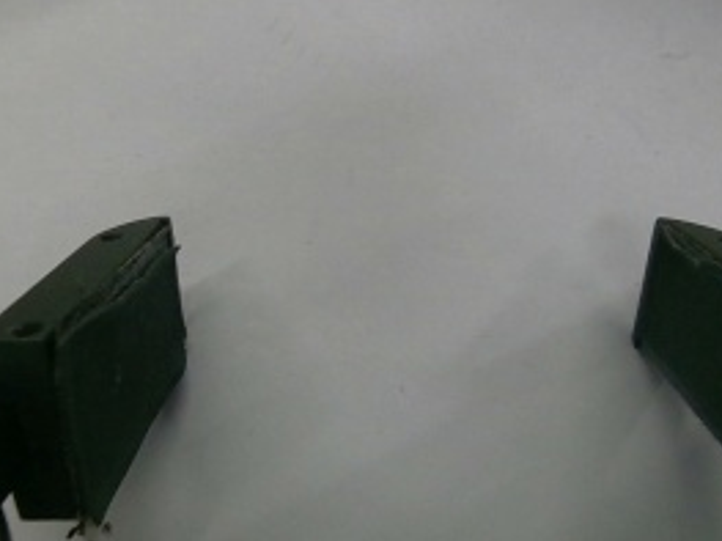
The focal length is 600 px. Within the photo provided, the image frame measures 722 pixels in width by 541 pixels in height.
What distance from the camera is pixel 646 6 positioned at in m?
0.14

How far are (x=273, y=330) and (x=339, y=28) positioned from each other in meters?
0.07

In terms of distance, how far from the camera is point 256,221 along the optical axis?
0.378ft

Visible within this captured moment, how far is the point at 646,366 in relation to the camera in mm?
103

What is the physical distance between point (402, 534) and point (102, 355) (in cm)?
5.3

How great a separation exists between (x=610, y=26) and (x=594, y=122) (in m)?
0.03

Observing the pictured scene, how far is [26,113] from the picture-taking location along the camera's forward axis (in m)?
0.13

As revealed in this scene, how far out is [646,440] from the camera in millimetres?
98

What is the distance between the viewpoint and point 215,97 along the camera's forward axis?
0.419ft

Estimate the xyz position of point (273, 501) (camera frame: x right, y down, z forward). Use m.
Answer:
(-0.014, 0.036, 0.094)

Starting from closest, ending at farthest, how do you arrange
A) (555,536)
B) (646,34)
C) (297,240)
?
(555,536)
(297,240)
(646,34)

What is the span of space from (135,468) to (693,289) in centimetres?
8.8

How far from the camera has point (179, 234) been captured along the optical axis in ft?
0.37

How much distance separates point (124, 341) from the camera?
7.5cm

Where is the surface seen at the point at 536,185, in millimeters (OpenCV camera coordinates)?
(35, -17, 119)

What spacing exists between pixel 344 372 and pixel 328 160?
0.144ft

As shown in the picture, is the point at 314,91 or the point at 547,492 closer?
the point at 547,492

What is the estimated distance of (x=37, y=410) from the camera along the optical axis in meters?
0.06

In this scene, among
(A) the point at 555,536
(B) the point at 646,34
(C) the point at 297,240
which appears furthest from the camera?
(B) the point at 646,34

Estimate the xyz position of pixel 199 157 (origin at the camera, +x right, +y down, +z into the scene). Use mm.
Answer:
(-33, -23, 121)

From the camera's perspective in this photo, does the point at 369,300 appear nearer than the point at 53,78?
Yes
